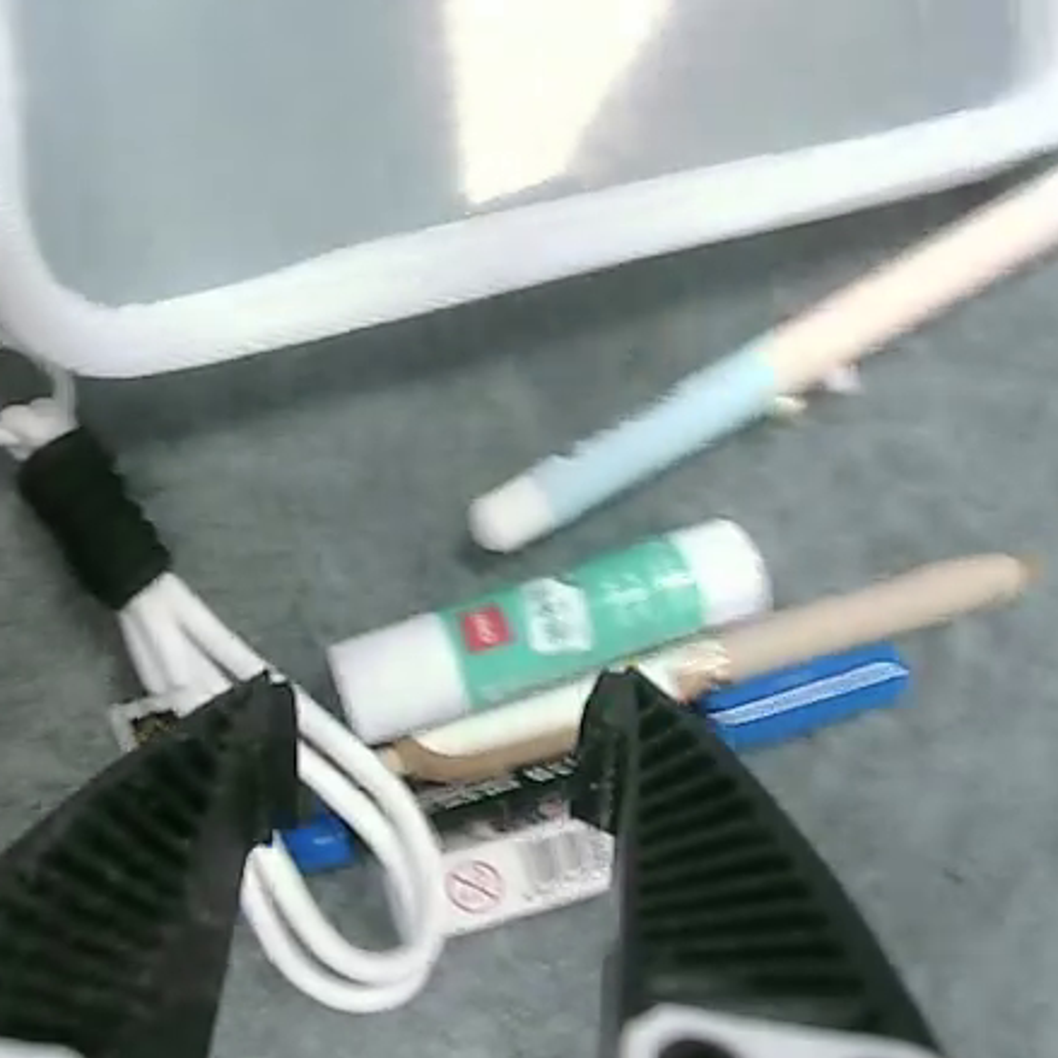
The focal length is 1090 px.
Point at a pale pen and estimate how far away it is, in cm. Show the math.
Pixel: (774, 374)
Edges: (787, 324), (822, 385)
Size in the image = sqrt((822 - 787)^2 + (385 - 324)^2) = 70 px
Physical size ≈ 1.4 cm
Distance from the camera = focal length * physical size / size in the image = 1090 * 1.4 / 70 = 21.8 cm
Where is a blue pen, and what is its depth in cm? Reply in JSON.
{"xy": [810, 695], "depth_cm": 21.3}
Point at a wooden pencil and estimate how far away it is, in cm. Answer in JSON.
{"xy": [871, 598], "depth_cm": 21.9}
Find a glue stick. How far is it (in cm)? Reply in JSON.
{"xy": [557, 632], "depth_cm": 20.5}
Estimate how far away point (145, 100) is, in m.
0.200
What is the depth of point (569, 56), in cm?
20.5
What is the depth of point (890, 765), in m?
0.228
